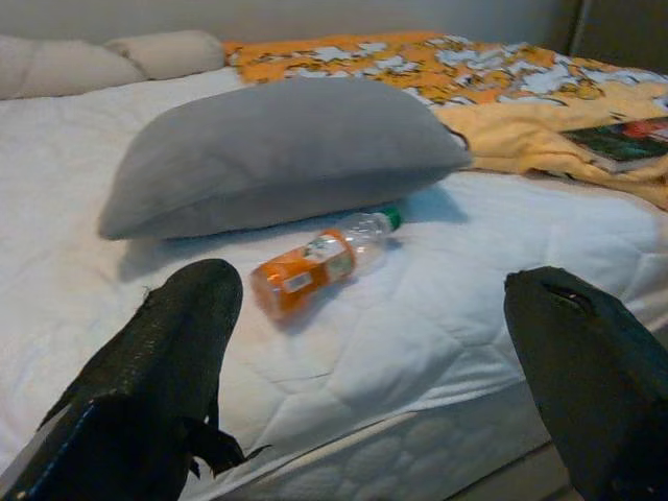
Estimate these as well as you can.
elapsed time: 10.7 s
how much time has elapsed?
10.7 seconds
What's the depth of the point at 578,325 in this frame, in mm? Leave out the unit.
73
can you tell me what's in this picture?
a clear plastic bottle with an orange label and green cap lies on a white bed beside a grey pillow, with a yellow and orange patterned blanket behind and two dark gripper fingers in front.
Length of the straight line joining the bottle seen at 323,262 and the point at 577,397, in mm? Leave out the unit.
319
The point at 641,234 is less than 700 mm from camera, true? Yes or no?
yes
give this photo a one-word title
bedroom
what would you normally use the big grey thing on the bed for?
resting your head on
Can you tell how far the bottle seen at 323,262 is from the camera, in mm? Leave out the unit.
387
